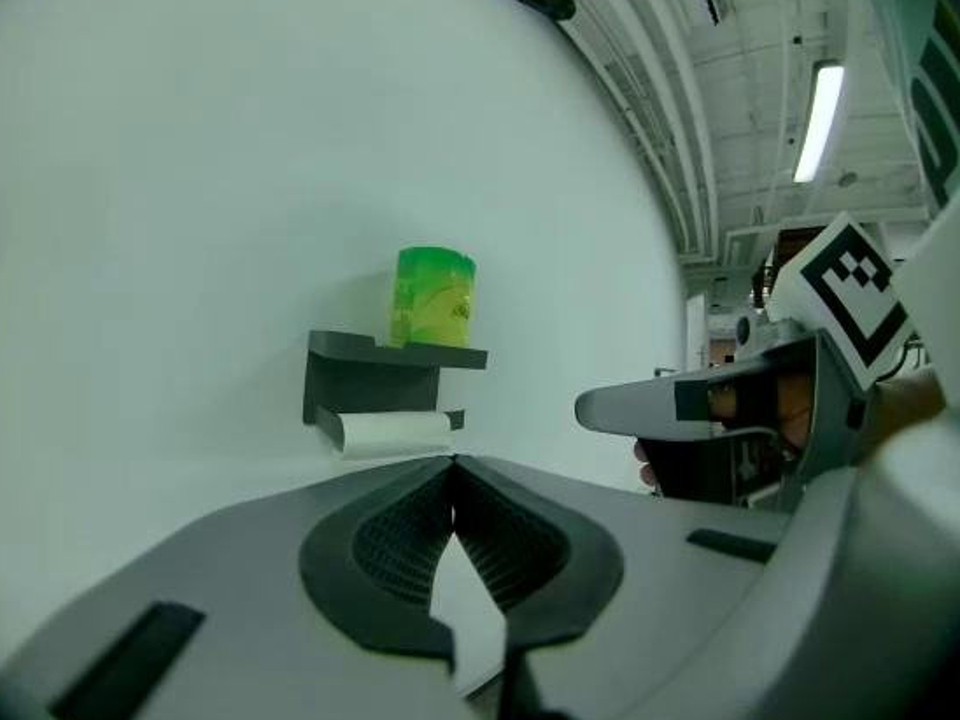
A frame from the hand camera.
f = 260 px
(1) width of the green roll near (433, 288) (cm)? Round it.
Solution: 8 centimeters
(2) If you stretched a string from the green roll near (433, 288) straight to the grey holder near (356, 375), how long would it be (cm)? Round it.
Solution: 13 centimeters
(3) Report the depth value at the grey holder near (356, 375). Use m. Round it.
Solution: 0.28 meters
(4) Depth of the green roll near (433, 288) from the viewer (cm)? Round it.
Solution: 25 centimeters
